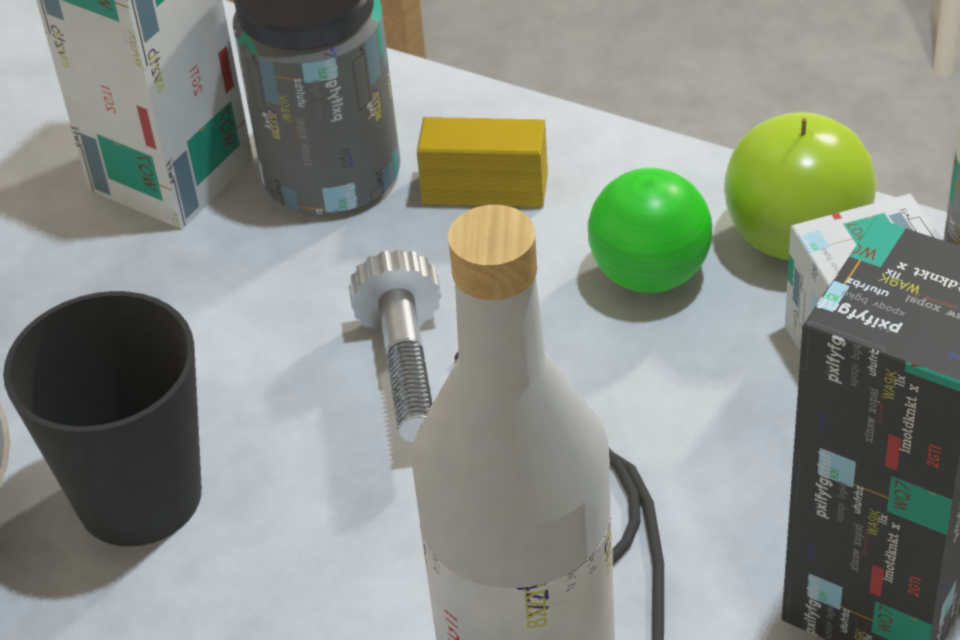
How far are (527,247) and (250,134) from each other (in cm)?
54.7

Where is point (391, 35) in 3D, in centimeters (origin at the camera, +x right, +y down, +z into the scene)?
(-11.0, -35.2, 249.1)

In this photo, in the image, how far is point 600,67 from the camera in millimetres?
2710

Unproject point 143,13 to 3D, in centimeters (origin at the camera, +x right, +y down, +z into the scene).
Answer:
(-17.5, -16.0, 104.7)

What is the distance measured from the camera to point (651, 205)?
1.042 meters

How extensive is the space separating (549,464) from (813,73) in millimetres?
2013

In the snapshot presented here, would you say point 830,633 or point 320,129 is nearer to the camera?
point 830,633

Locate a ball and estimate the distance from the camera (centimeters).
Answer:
(650, 230), 104.0 centimeters

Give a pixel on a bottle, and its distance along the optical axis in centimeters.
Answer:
(511, 461), 73.5 centimeters

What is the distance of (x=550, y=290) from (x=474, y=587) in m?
0.341

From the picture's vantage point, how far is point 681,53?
2720 mm

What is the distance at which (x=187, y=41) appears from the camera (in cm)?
108.8

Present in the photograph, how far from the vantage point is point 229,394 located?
1.056 meters

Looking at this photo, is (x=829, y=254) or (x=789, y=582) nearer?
(x=789, y=582)

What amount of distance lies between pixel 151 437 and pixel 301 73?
0.239 metres

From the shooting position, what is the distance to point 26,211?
116.7 cm

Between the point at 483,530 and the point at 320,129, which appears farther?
the point at 320,129

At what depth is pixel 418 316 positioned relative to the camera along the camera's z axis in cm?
107.2

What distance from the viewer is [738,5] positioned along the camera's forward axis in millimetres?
2785
